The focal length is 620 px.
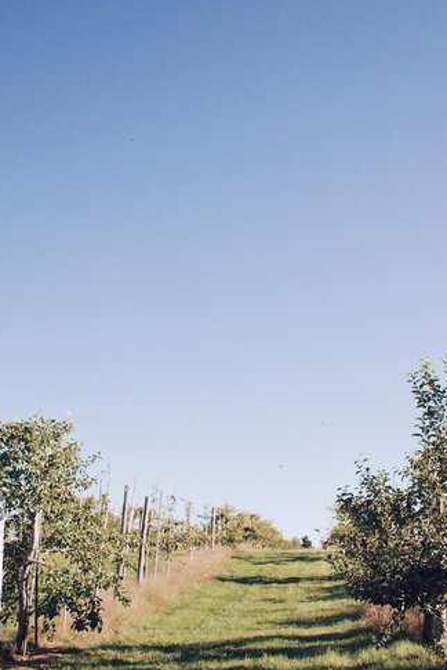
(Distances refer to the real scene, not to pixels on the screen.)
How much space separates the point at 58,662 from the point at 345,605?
1437 centimetres

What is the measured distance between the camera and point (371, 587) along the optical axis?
43.0 ft

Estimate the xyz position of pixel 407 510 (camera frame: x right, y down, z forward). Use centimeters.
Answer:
(413, 397, 1359)

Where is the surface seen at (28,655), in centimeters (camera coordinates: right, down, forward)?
(-505, 834, 1601)

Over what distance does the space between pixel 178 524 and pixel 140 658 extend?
40323 millimetres

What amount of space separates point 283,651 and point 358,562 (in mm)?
3185

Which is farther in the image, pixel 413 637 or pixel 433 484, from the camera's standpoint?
pixel 413 637

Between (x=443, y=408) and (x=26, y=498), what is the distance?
1073 centimetres

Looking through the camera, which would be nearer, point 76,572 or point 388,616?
point 76,572

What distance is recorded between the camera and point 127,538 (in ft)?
67.9

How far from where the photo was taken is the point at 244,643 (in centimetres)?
1823

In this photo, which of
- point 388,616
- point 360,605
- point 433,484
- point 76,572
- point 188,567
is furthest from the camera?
point 188,567

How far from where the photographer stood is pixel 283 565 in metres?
50.5

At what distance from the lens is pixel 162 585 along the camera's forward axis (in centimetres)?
2901

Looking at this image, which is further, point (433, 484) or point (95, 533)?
point (95, 533)

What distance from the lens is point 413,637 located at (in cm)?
1677

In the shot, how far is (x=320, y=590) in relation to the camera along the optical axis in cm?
3335

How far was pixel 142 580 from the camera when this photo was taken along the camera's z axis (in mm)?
28892

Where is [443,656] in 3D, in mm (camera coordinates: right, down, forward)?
(4586, 6733, 12409)

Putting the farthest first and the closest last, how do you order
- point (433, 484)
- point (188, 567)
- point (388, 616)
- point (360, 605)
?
point (188, 567) → point (360, 605) → point (388, 616) → point (433, 484)

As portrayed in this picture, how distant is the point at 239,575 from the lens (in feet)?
136

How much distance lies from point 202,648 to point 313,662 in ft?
13.8

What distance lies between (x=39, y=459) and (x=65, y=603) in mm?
3688
